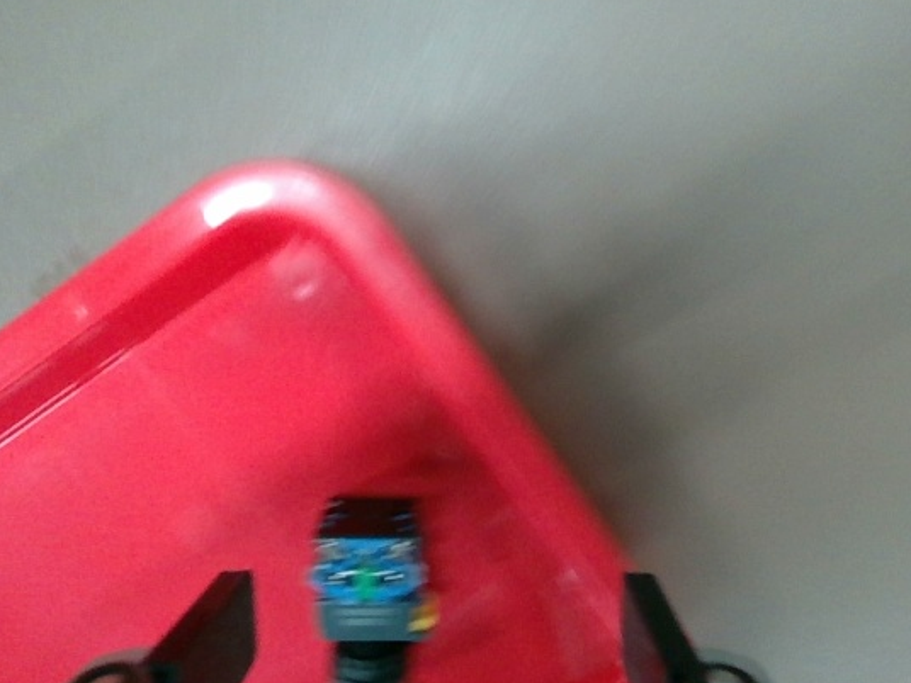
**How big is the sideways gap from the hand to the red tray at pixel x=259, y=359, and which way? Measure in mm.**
64 millimeters to the left

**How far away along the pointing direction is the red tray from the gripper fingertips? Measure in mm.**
60 millimeters

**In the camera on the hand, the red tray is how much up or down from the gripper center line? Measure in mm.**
51 millimeters up

